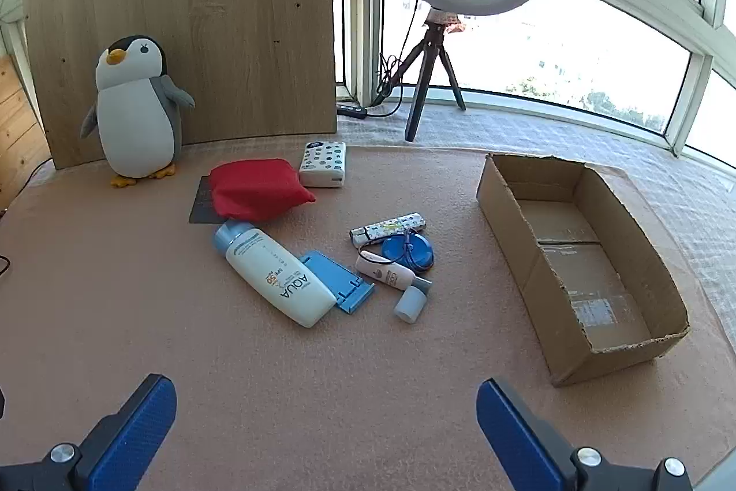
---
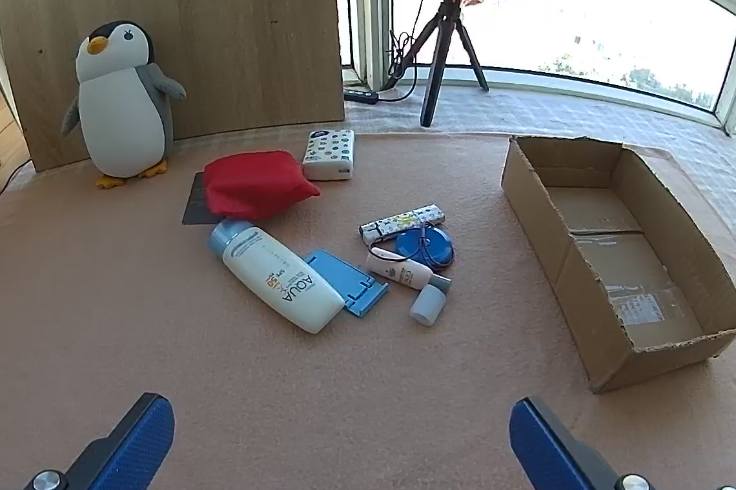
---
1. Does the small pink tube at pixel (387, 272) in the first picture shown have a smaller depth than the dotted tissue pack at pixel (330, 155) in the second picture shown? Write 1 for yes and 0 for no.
1
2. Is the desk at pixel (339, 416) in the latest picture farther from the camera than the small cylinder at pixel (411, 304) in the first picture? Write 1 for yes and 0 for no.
0
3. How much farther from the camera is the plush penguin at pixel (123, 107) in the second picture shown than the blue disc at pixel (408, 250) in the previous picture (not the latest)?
0.052 m
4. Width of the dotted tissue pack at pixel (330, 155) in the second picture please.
0.054 m
